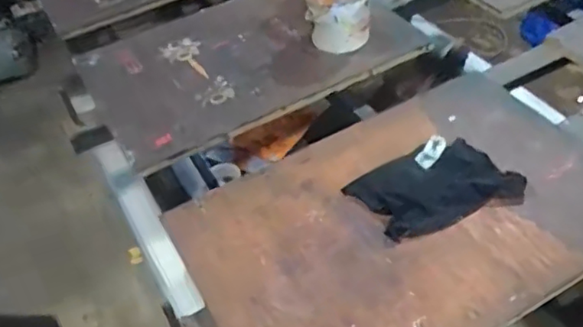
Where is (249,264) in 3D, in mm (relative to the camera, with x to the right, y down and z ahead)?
(-56, 137, 812)

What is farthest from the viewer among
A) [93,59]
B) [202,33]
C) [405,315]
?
[202,33]

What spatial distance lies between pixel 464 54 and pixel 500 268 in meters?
1.843

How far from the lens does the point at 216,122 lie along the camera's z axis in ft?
3.255

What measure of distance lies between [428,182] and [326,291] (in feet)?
0.805

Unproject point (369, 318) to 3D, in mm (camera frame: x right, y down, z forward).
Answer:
(95, 188, 725)

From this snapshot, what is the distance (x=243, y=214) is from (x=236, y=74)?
390 millimetres

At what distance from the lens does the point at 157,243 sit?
6.703ft

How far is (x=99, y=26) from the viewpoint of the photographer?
4.726 ft

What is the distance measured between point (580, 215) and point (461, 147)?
0.189 meters

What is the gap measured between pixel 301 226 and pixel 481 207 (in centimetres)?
25.4

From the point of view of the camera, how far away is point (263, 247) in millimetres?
824

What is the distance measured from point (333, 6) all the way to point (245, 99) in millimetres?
233

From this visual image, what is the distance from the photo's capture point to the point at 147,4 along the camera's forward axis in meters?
1.445

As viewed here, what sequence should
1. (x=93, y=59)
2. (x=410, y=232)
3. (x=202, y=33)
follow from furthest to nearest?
(x=202, y=33)
(x=93, y=59)
(x=410, y=232)

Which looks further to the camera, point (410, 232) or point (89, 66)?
point (89, 66)

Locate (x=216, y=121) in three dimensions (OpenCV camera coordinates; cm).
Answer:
(-12.5, -7.0, 99.2)

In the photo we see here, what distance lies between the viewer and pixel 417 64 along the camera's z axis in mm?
2534

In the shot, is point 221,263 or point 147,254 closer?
point 221,263

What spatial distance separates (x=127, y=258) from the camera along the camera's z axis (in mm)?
2122

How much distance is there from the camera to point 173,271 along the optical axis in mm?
2045

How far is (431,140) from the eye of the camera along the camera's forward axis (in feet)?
2.978

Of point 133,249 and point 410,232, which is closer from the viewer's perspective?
point 410,232
